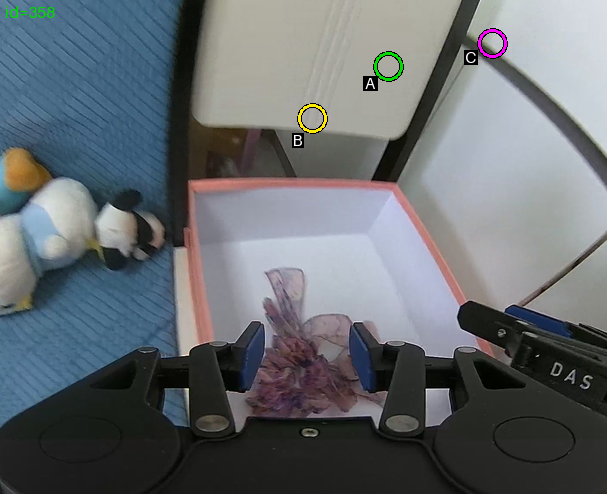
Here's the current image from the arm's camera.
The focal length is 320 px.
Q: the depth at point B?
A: ~382 millimetres.
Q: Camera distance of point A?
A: ~350 millimetres.
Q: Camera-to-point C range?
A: ~341 millimetres.
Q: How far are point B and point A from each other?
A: ~118 millimetres.
